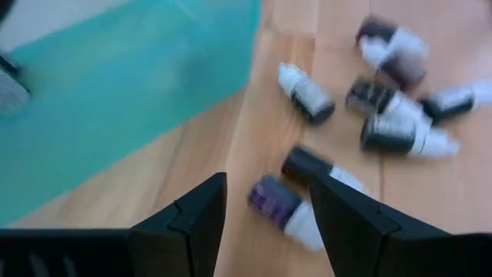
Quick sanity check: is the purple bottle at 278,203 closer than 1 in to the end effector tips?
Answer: Yes.
